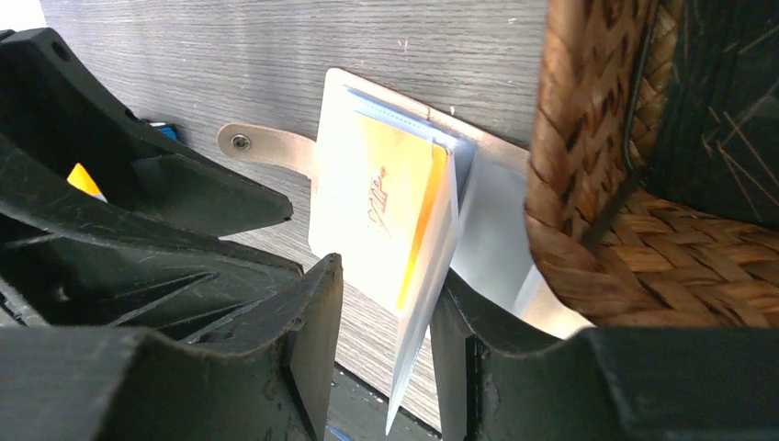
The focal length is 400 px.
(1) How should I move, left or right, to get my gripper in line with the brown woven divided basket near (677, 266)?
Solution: right
